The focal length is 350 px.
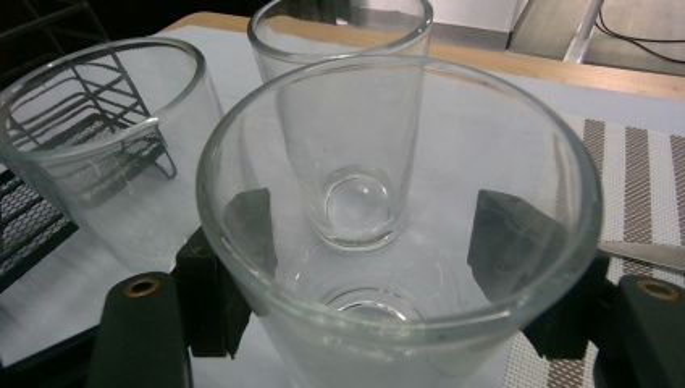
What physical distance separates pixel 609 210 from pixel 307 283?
161mm

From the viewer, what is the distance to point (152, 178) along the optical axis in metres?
0.097

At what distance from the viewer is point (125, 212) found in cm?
10.2

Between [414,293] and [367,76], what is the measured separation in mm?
92

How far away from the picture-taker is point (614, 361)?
0.210ft

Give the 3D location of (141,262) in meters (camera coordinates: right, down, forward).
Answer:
(-0.070, 0.024, 0.122)

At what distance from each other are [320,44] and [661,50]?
6.035 ft

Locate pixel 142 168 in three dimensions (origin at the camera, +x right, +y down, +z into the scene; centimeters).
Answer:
(-5.3, -0.6, 9.4)

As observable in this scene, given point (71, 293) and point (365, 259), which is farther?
point (71, 293)

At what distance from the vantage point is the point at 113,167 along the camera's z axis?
0.294ft

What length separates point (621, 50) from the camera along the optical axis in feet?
4.612

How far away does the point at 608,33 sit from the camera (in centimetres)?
150.3

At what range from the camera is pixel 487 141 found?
0.322 ft

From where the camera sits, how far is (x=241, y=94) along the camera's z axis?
0.293 meters

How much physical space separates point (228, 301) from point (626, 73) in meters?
0.366

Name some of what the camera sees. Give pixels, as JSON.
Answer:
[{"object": "clear drinking glass", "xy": [399, 235]}]

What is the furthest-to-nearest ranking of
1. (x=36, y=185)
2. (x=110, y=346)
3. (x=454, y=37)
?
(x=454, y=37) > (x=36, y=185) > (x=110, y=346)

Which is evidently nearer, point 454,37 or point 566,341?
point 566,341
